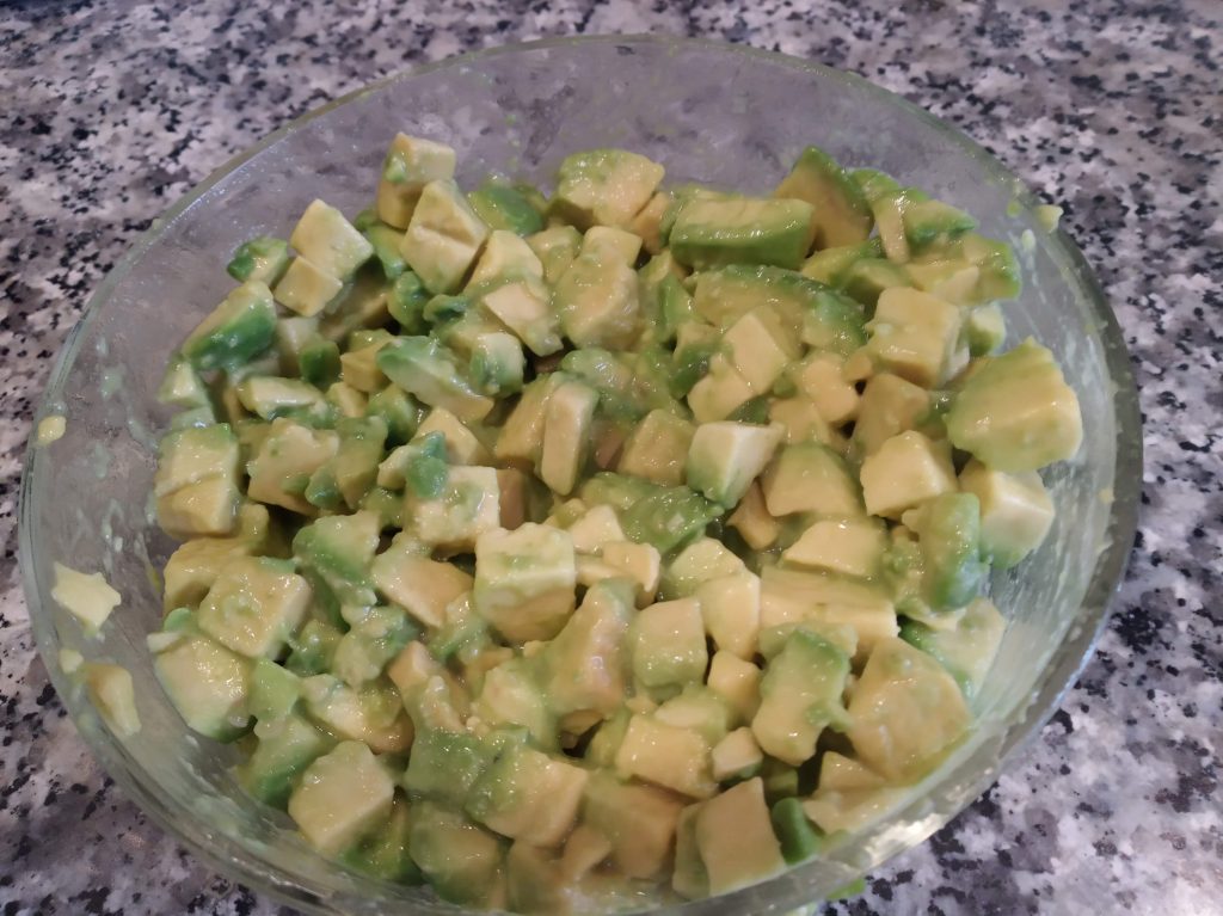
Q1. 0.1 m: is the clear glass bowl rim near 969,779 wider than that?
A1. yep

Q2. Teleop here, how wide is the pale yellow avocado piece near 904,712 so I can set the jaws, in m?
A2. 0.021 m

